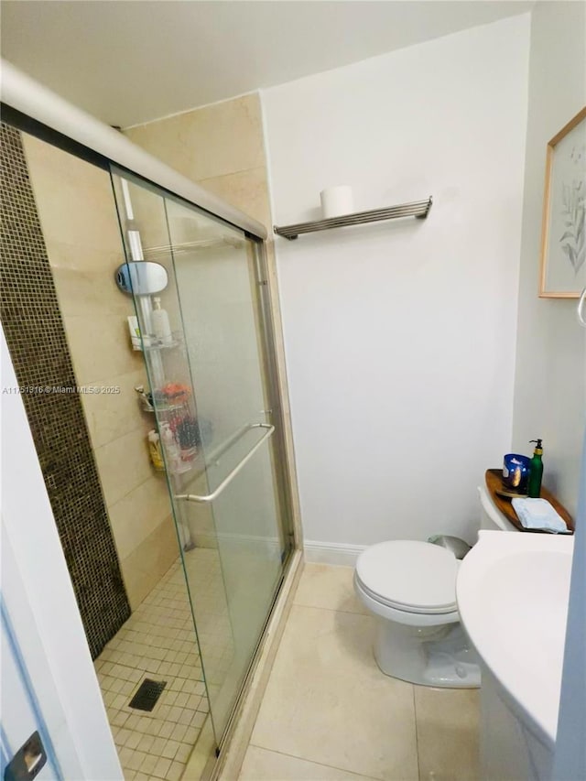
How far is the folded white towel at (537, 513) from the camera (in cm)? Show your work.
Edges: (512, 499), (571, 532)
True span ≈ 21.3 cm
Span in the image = sqrt((571 - 512)^2 + (532 - 499)^2) = 68 px
Focal length ≈ 330 px
Depth = focal length * true span / span in the image = 330 * 21.3 / 68 = 103.4 cm
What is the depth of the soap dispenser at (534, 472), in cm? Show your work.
Edges: (539, 439), (533, 498)
True span ≈ 21.2 cm
Span in the image = sqrt((539 - 533)^2 + (498 - 439)^2) = 59 px
Depth = focal length * true span / span in the image = 330 * 21.2 / 59 = 118.6 cm
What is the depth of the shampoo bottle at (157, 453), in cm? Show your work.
Edges: (151, 429), (159, 471)
True span ≈ 23.4 cm
Span in the image = sqrt((159 - 151)^2 + (471 - 429)^2) = 43 px
Depth = focal length * true span / span in the image = 330 * 23.4 / 43 = 179.6 cm
